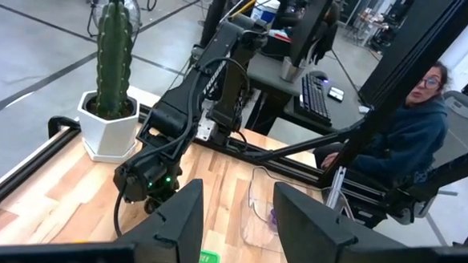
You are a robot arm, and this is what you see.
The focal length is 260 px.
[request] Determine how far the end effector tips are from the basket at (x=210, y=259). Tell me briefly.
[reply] Estimated at 44.0 centimetres.
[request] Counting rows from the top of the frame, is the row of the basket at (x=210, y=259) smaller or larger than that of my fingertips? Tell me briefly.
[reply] The row number is larger for the basket at (x=210, y=259).
